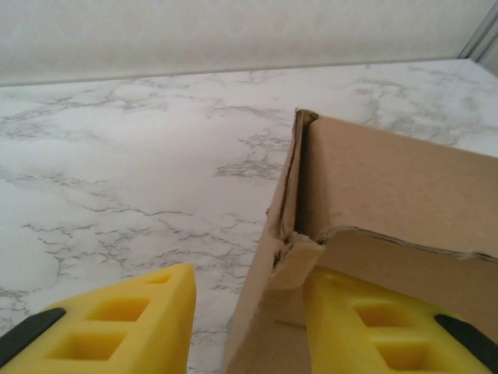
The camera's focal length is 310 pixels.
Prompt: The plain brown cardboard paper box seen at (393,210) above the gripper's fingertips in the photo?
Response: yes

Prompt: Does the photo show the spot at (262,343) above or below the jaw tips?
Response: below

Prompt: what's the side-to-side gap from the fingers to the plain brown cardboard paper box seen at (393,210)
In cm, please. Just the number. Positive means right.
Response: +3.3

